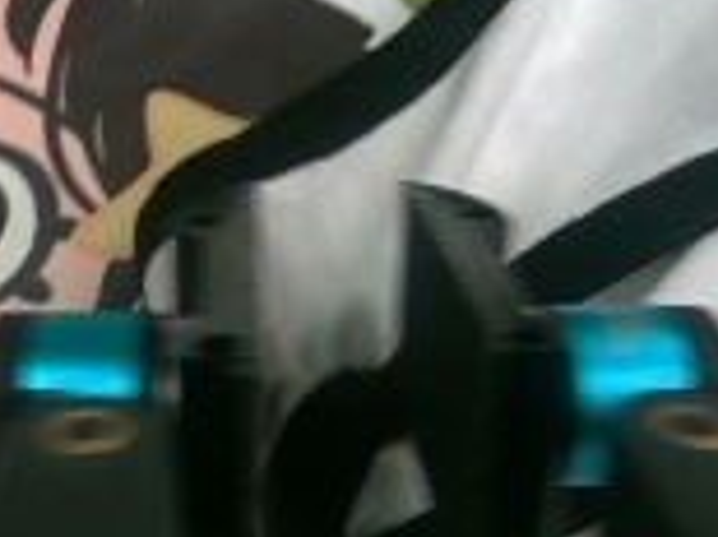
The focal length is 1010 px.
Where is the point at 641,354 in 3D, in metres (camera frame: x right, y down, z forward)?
(0.021, 0.007, 0.081)

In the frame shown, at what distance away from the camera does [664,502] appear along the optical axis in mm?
66

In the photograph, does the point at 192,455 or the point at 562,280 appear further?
the point at 562,280

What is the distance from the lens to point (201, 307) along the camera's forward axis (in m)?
0.083

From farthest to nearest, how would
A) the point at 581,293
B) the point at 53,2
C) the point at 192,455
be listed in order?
the point at 53,2, the point at 581,293, the point at 192,455

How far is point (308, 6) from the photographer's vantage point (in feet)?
0.480

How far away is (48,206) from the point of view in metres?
0.124

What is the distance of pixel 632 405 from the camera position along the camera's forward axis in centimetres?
7.7

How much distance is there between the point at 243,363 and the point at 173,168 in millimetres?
58

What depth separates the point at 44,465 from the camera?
0.212 ft

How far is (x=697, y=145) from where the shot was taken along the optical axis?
13.7 centimetres

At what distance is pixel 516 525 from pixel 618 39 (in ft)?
0.287

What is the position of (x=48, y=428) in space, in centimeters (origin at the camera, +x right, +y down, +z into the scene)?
(-2.2, 1.1, 6.9)

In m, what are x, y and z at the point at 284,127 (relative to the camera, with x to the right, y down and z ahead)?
(-0.010, -0.019, 0.134)

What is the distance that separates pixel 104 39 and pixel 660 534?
10.5cm

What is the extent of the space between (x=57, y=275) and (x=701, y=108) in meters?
0.088

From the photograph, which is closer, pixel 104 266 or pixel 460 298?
pixel 460 298

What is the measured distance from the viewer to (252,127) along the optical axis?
13.3cm

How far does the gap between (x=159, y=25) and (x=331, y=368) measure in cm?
6.7

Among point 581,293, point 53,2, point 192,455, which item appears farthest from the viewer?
point 53,2

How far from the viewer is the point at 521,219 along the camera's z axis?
125 millimetres

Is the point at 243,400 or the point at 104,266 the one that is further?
the point at 104,266
